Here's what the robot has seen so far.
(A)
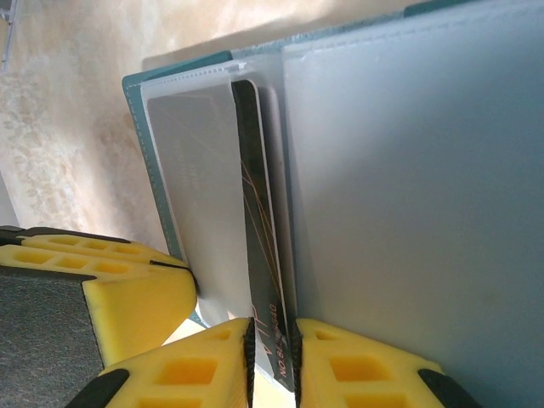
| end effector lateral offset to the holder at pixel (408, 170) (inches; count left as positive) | -0.9 |
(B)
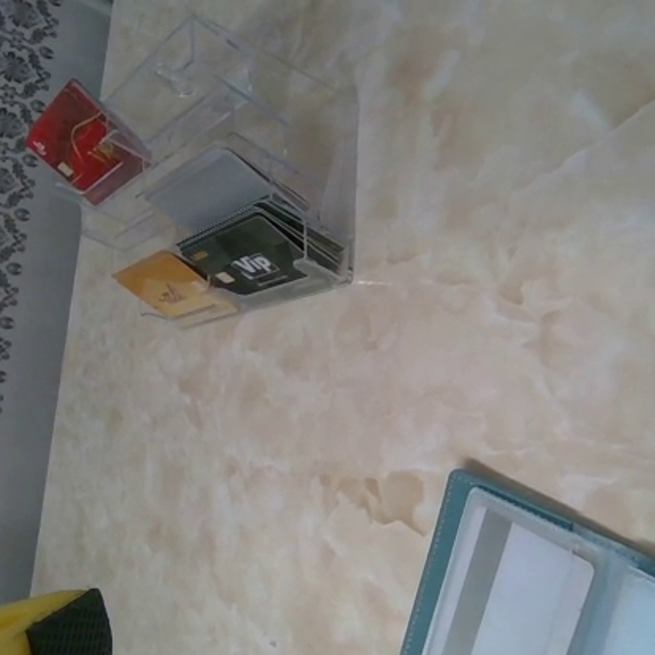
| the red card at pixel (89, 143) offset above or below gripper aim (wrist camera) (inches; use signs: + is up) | +1.7 |
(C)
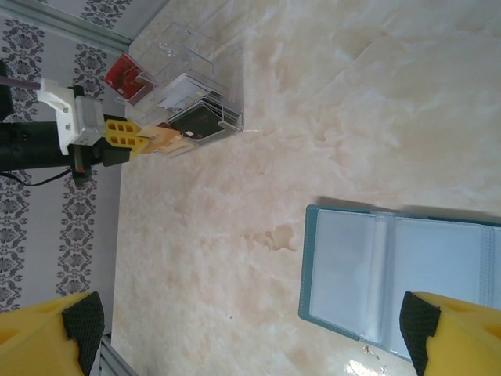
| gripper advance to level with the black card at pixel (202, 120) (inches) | 12.4 |
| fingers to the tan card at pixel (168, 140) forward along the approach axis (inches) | 14.6 |
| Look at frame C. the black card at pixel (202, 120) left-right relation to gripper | left |
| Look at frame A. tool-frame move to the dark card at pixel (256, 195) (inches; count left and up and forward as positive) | +0.2, +1.5, +0.3 |
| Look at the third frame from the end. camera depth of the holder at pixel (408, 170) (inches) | 2.2 |
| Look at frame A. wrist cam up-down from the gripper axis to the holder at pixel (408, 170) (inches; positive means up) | +2.1 |
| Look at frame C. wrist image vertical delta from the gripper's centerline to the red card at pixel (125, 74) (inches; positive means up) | +1.4 |
